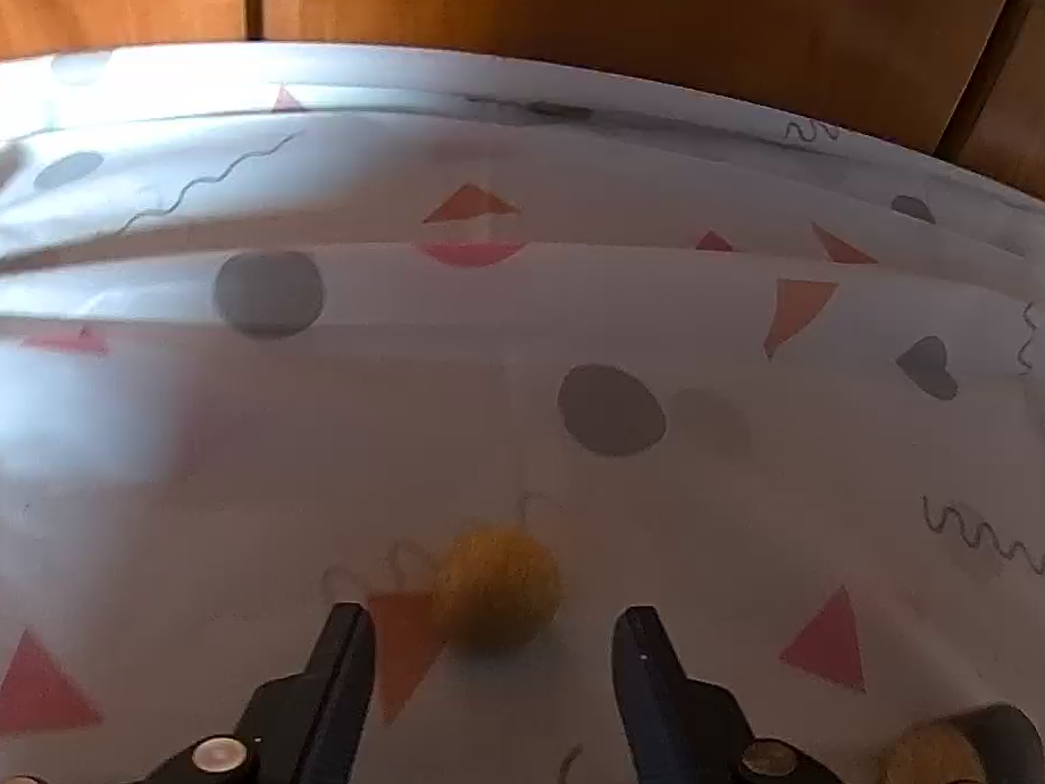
Operator: Is the breadth of the small round yellow-orange fruit near (499, 576) smaller than 2in? Reply YES or NO.
Robot: YES
